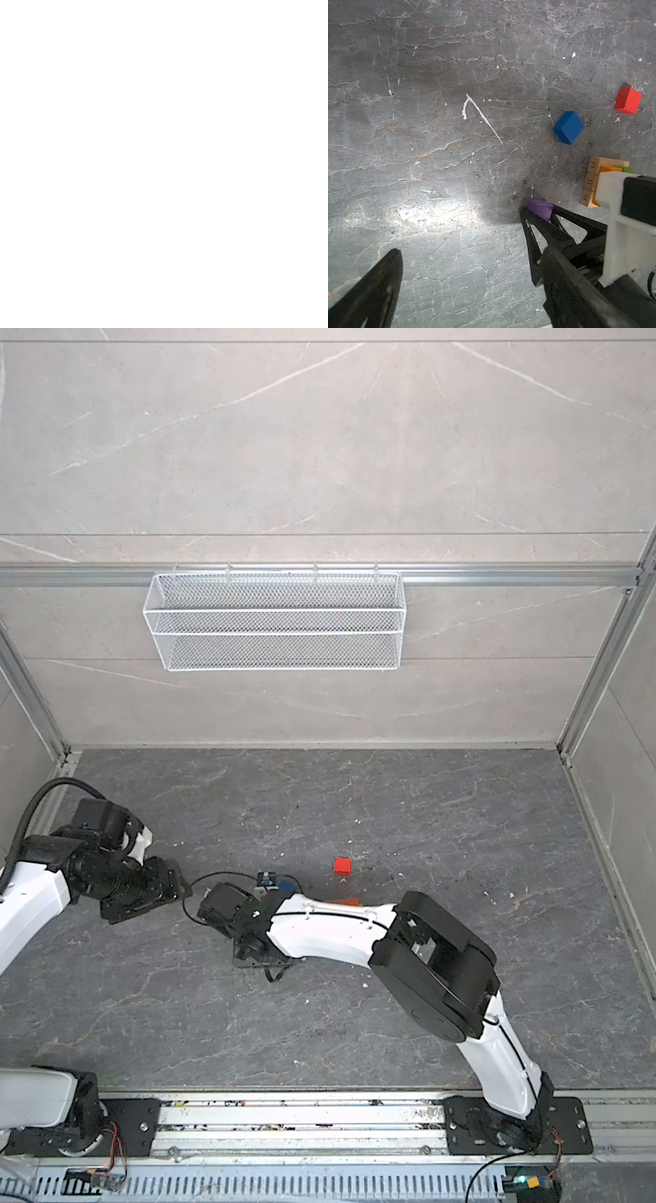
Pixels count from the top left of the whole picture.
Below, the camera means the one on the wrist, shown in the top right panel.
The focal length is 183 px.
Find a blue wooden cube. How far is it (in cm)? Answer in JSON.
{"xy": [568, 126], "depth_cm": 23.9}
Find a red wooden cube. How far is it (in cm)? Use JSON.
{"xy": [628, 100], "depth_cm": 26.9}
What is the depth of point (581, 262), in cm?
17.6
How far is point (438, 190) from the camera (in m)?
0.209
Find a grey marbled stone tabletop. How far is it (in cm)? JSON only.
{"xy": [353, 142], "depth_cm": 17.1}
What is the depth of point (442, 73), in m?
0.186
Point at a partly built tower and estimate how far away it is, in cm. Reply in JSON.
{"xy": [591, 182], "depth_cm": 28.4}
